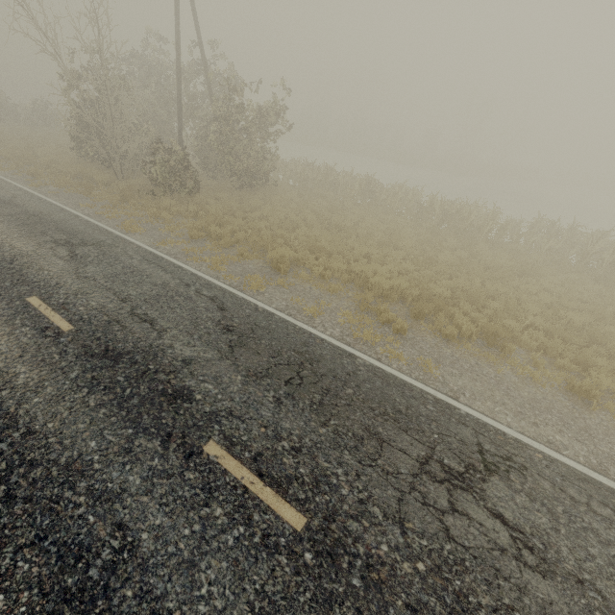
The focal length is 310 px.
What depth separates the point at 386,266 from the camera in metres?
10.9

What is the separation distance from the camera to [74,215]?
11758 mm

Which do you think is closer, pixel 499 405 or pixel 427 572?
pixel 427 572

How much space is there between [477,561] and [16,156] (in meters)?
27.3

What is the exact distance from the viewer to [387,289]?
982 cm

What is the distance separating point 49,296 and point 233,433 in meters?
5.82

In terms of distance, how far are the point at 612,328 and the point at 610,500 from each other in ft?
22.9

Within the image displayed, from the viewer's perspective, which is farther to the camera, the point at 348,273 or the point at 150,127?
the point at 150,127

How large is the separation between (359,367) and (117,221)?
37.5ft

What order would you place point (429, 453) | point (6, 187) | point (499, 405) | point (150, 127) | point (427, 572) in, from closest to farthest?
point (427, 572), point (429, 453), point (499, 405), point (6, 187), point (150, 127)

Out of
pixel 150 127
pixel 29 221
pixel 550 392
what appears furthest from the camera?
pixel 150 127

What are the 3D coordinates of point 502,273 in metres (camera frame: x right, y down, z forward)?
(7.30, -1.28, 11.53)

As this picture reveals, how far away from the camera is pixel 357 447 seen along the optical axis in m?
4.87

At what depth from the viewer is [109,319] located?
6711 millimetres

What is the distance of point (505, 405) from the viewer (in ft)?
21.1

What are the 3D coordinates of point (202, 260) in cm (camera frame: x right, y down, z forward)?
(-349, -155, 1020)

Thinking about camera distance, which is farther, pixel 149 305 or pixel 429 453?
pixel 149 305

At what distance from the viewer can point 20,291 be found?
23.4 ft

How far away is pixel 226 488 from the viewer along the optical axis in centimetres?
409

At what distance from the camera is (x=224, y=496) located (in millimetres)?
4012

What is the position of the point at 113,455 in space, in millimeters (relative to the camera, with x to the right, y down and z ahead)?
(-2693, 2065, 4277)

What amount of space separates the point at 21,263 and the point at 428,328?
11.1 meters

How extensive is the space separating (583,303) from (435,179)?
30317 millimetres
